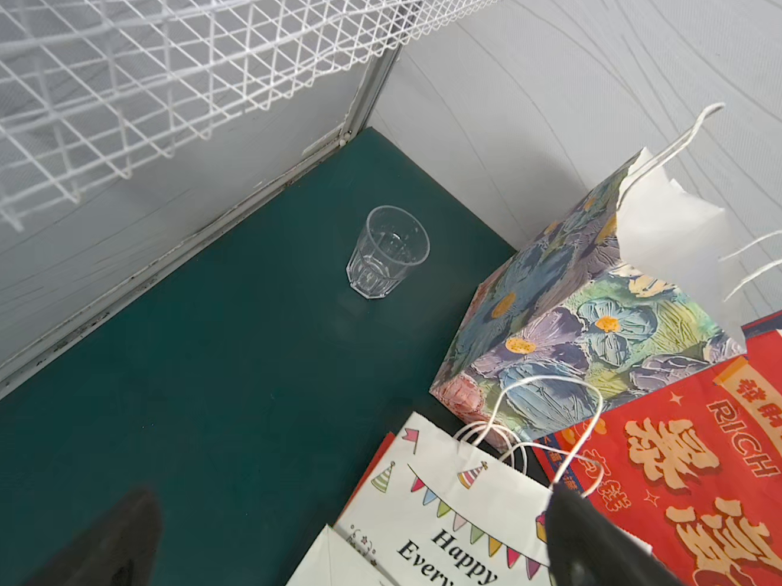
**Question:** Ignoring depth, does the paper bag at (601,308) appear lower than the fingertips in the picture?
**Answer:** no

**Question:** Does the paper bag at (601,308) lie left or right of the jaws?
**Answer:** right

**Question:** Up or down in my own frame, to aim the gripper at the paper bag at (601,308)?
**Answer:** down

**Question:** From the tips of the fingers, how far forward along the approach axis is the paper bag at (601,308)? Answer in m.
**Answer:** 0.207 m

